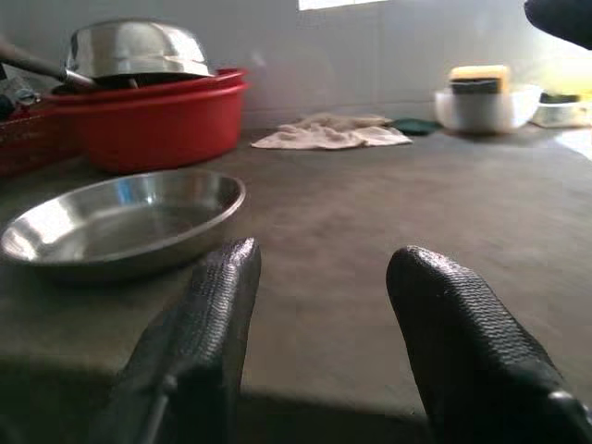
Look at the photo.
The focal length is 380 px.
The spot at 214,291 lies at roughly 7 centimetres from the camera.
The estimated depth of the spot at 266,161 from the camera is 50 centimetres.
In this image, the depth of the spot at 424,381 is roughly 8 centimetres.
